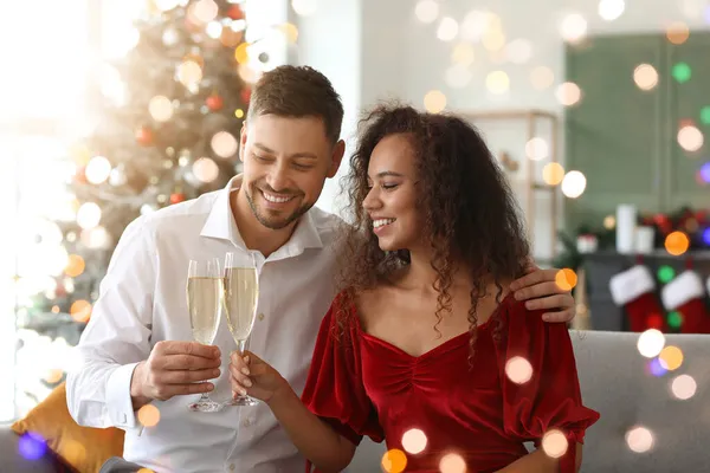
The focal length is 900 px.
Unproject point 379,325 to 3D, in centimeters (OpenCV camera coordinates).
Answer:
(5, 19, 188)

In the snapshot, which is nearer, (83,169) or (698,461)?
(698,461)

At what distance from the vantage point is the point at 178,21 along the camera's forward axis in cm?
387

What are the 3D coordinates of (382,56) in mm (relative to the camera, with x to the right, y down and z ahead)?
(198, -1285, 6441)

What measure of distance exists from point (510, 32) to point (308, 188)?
4972mm

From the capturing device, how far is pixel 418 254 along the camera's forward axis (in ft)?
6.16

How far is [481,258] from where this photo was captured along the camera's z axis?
1.83m

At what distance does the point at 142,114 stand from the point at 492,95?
135 inches

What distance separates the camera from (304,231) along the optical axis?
6.82 ft

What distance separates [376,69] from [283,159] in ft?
14.9

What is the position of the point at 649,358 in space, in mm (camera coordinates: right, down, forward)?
(673, 280, 2070)

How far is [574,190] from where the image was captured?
6340 mm

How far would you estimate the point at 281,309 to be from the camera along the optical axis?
80.1 inches

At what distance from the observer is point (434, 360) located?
1.77m

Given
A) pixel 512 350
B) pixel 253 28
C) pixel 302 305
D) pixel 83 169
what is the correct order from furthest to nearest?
pixel 253 28 > pixel 83 169 > pixel 302 305 > pixel 512 350

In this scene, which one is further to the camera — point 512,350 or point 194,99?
point 194,99

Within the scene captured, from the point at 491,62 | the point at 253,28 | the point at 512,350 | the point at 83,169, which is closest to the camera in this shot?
the point at 512,350

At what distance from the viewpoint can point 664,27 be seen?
6.21 meters

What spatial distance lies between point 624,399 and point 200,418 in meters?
0.97

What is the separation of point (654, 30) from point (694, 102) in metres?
0.63

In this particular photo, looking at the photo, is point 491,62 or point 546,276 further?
point 491,62

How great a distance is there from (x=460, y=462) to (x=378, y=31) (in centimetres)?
495

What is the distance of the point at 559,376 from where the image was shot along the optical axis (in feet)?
5.60
